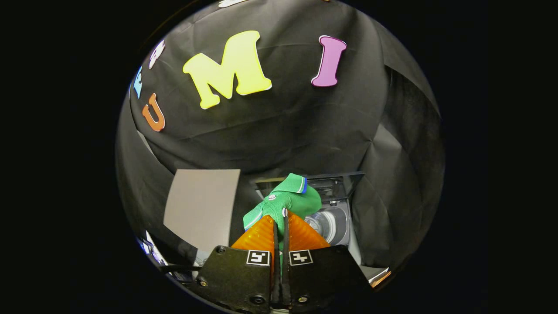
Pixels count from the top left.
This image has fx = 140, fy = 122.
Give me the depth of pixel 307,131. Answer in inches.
Pixel 307,131 sits about 27.7in away.
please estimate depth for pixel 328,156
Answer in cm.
84.7cm or so.
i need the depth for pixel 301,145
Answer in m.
Depth: 0.778m.
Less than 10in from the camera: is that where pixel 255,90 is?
Nope
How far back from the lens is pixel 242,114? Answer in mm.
600mm.
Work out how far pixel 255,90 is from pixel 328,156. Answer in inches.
Just about 23.8in.
